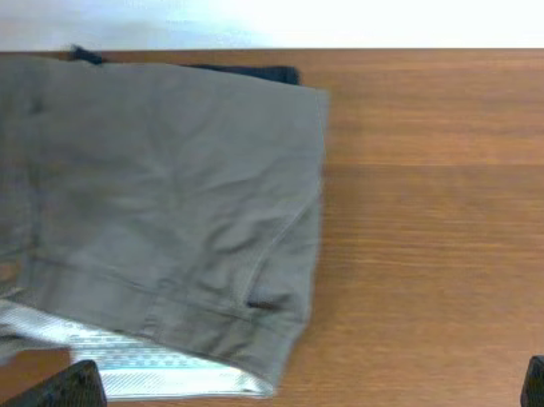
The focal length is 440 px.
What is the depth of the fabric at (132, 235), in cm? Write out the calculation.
Actual size ≈ 26.1 cm
Edge pixels: (123, 395), (143, 65)
Size in the image = √((143 − 123)² + (395 − 65)²) = 331 px
Depth = focal length × actual size / size in the image = 440 × 26.1 / 331 = 34.7 cm
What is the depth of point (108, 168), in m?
0.341
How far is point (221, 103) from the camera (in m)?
0.359
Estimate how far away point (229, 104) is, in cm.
36.0
